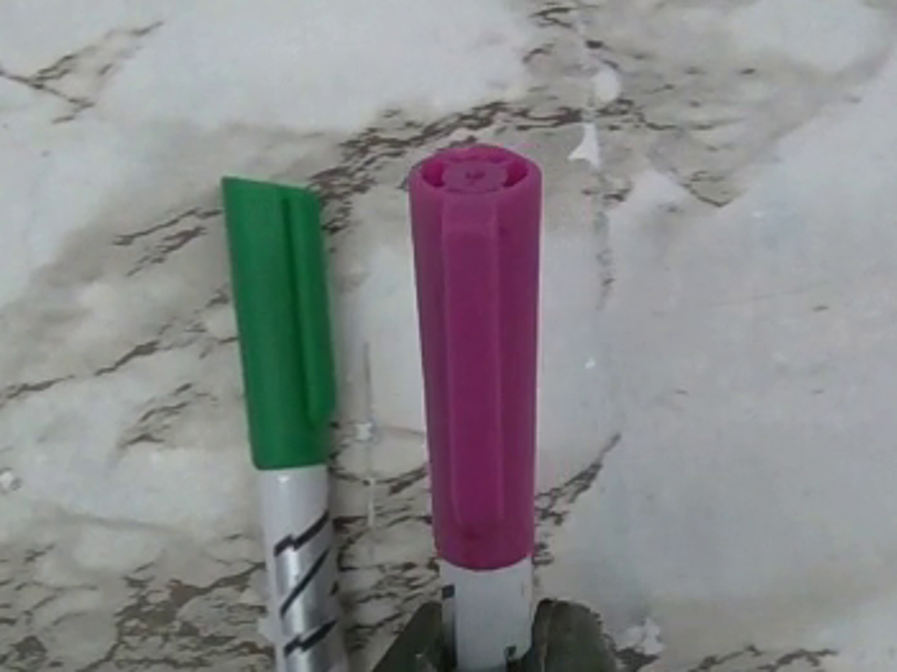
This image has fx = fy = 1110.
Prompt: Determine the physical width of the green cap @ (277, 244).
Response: 1.2cm

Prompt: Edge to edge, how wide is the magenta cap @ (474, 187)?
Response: 1.1cm

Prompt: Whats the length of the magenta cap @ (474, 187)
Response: 4.6cm

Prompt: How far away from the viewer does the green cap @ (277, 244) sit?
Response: 15.3cm

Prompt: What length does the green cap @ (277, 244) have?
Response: 3.9cm

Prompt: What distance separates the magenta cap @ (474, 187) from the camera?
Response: 10.4cm

